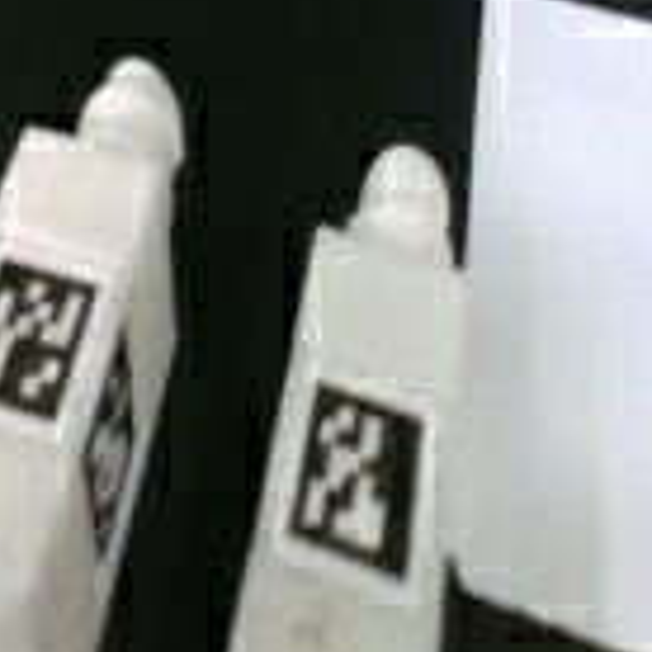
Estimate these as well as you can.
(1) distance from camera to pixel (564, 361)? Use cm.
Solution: 18.0 centimeters
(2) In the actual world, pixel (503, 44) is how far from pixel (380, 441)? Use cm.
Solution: 12.6 centimeters
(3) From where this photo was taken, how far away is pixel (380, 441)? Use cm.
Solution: 12.9 centimeters
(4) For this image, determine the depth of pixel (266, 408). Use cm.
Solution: 17.0 centimeters
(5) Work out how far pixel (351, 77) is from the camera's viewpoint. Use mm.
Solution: 222 millimeters
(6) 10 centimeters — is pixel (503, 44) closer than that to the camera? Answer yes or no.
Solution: No
